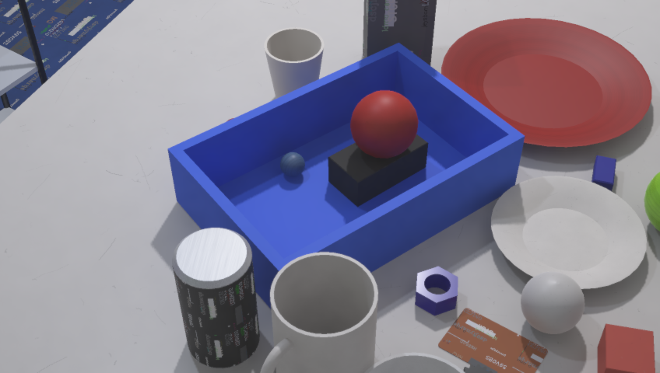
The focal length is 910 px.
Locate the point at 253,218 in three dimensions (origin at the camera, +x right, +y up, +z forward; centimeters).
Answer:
(-7.9, -3.3, 93.7)

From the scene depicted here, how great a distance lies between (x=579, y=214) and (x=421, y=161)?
17.3cm

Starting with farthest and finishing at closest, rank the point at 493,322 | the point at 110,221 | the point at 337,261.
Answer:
the point at 110,221
the point at 493,322
the point at 337,261

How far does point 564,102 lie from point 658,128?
0.109 meters

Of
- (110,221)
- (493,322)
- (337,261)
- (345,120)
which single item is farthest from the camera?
(345,120)

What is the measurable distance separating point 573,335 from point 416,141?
262 mm

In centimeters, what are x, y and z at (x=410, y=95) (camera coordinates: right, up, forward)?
(9.2, 10.5, 103.9)

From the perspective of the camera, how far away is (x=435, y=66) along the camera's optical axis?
112.6 cm

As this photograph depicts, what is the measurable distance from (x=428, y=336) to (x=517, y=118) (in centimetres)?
32.9

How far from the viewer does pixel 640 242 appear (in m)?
0.893

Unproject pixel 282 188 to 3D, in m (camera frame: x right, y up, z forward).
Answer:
(-0.051, -0.002, 0.968)

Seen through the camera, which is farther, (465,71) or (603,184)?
(465,71)

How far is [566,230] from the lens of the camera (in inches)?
36.32

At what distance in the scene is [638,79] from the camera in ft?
3.520

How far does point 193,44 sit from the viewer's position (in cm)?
115.9

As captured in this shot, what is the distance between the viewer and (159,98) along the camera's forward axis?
3.553 feet

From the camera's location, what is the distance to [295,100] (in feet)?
3.165

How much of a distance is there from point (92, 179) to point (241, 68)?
0.246 metres

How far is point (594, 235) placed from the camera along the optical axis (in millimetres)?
917

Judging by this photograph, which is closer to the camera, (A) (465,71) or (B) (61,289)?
(B) (61,289)

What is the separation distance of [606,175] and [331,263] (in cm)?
35.8

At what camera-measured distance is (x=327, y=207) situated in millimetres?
948
